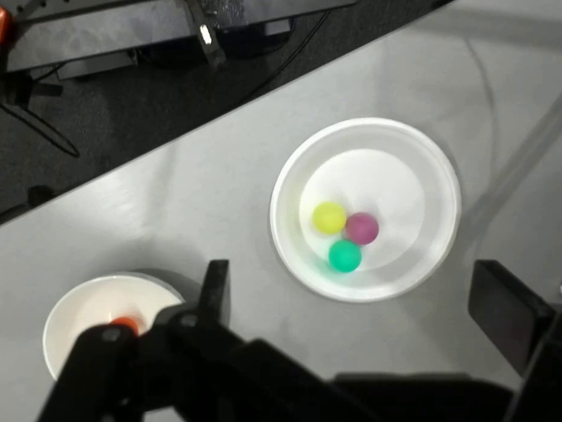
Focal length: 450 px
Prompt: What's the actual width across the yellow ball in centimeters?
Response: 3.8 cm.

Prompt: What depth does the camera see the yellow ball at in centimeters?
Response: 51.5 cm.

